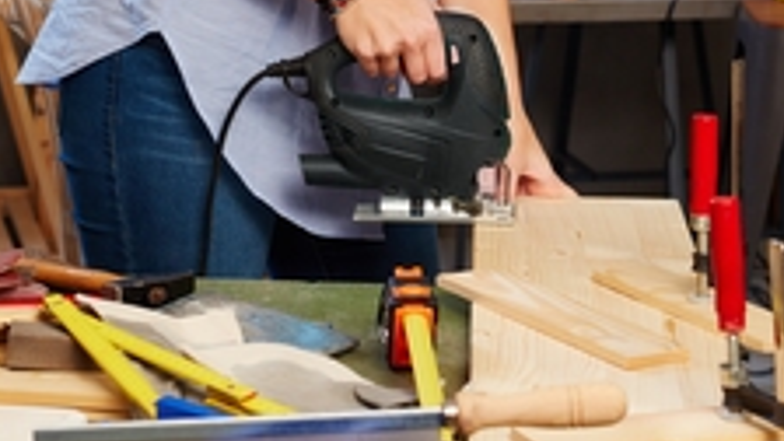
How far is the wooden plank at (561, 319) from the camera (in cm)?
188.8
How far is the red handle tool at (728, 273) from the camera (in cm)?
173.1
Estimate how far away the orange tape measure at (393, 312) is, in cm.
186.8
